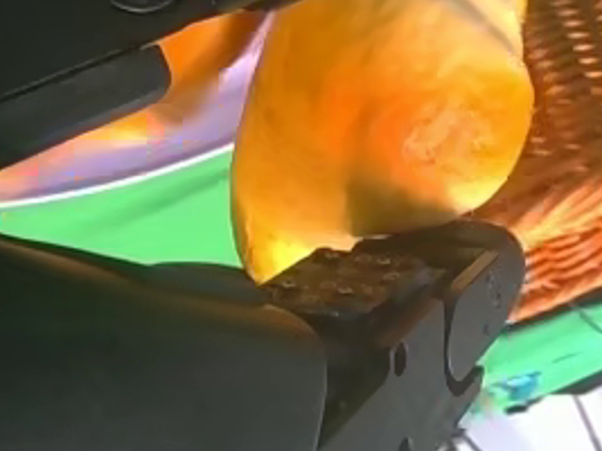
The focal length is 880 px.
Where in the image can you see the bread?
(393, 107)

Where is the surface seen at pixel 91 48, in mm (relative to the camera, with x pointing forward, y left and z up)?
(102, 24, 21)

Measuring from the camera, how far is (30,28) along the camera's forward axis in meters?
0.097

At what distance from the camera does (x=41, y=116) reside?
0.104 m

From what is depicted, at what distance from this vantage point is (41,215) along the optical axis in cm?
31.9

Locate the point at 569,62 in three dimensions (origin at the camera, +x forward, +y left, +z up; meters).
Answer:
(0.243, -0.076, 0.046)

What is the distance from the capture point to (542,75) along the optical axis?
244 mm

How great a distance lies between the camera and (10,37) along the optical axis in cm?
9.6

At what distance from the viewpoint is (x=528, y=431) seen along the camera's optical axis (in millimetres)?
1922

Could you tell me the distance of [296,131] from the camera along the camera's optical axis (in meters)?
0.163

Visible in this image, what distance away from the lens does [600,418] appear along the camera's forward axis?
1.877m
